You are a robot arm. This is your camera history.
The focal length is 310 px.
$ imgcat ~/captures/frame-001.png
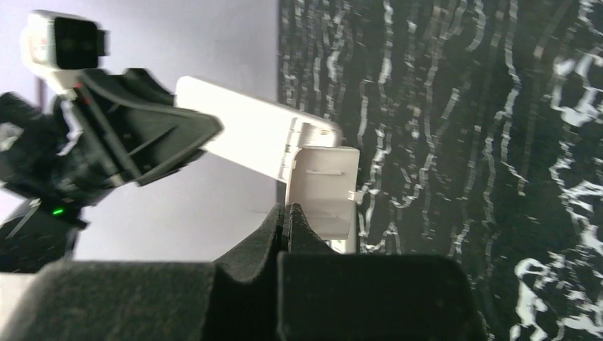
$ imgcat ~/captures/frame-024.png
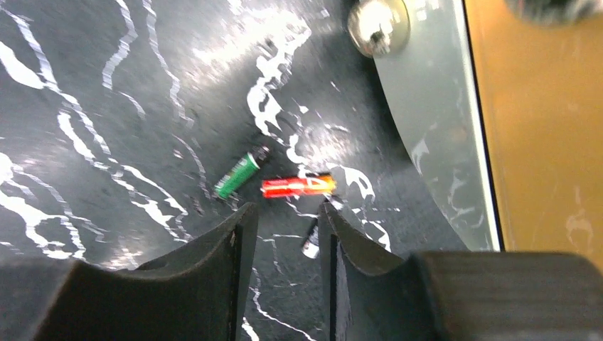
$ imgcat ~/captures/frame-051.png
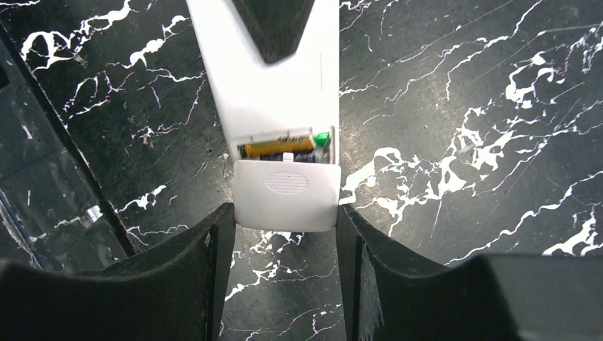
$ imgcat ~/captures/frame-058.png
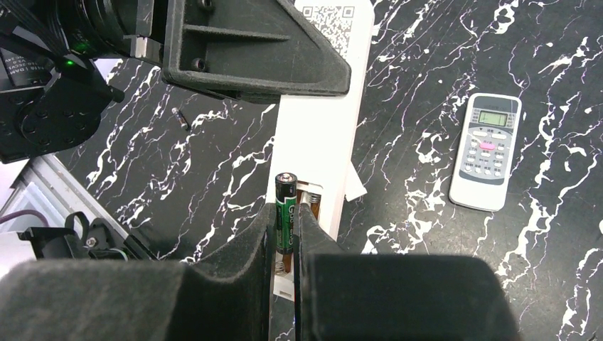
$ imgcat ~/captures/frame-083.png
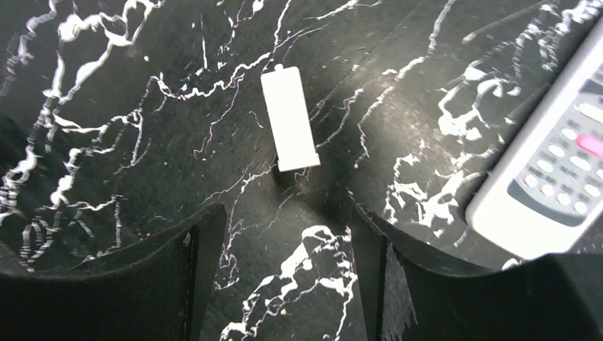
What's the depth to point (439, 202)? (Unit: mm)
190

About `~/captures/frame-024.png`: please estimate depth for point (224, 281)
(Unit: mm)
89

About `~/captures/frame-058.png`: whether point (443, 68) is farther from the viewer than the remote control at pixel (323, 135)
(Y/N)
Y

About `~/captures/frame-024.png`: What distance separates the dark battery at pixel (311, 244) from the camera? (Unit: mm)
209

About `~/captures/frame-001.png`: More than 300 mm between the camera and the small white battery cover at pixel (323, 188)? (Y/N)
N

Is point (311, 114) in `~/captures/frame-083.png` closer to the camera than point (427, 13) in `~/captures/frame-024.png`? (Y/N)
N

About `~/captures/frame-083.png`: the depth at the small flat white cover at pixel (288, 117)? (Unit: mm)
193

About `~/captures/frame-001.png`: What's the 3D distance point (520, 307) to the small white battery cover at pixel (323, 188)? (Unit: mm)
186

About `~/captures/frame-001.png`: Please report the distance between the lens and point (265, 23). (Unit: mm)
660

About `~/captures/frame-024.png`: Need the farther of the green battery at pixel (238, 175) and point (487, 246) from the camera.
green battery at pixel (238, 175)

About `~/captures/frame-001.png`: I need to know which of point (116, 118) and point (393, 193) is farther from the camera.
point (393, 193)

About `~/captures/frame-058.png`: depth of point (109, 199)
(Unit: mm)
507

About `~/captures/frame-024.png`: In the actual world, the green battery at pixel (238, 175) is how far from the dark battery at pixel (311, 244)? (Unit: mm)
69

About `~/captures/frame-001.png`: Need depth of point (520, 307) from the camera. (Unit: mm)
222

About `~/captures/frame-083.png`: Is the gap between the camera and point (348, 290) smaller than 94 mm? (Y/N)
N

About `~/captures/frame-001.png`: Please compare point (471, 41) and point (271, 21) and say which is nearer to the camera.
point (471, 41)

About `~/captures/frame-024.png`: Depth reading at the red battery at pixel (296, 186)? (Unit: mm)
184

